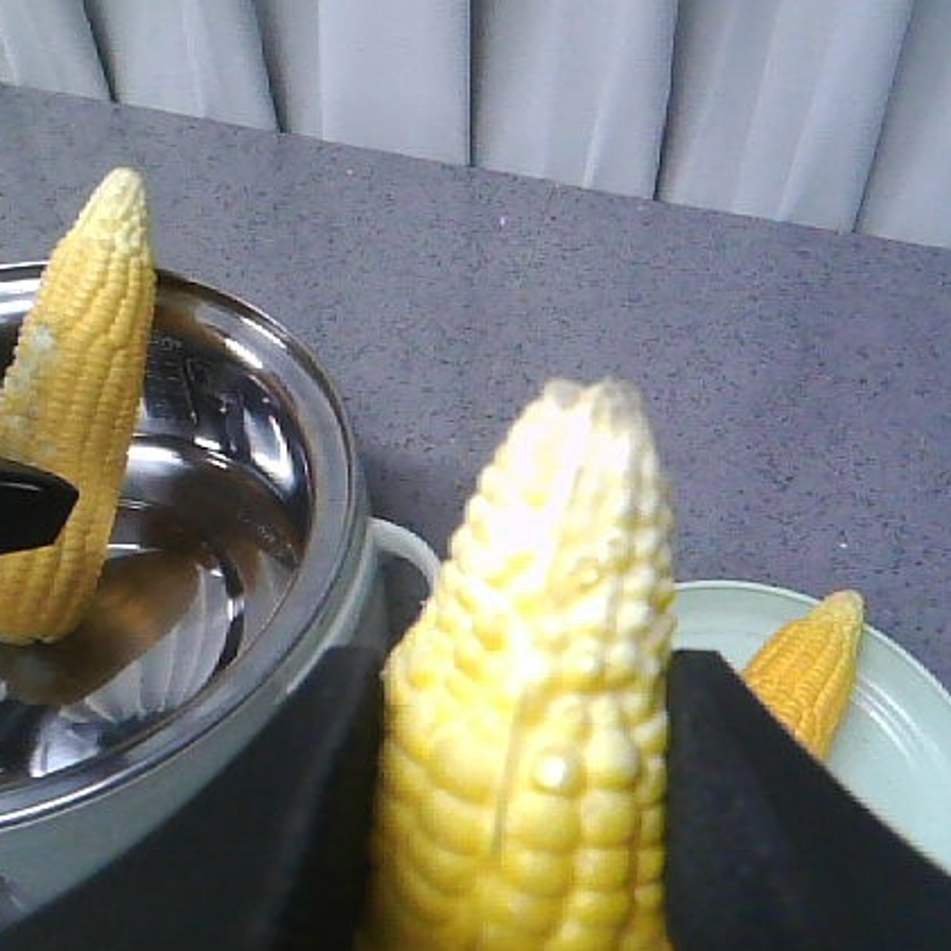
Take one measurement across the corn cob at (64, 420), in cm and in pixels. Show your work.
Actual span ≈ 18.4 cm
Edge pixels: (10, 639), (127, 170)
Span in the image = √((127 - 10)² + (639 - 170)²) = 483 px
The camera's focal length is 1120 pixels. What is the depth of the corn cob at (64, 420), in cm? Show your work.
Distance from the camera = focal length · actual span / span in the image = 1120 · 18.4 / 483 = 42.7 cm
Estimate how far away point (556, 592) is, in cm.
10.6
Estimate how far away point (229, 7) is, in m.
0.693
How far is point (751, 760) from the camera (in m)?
0.091
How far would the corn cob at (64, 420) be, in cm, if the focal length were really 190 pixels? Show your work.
Distance from the camera = focal length · actual span / span in the image = 190 · 18.4 / 483 = 7.2 cm
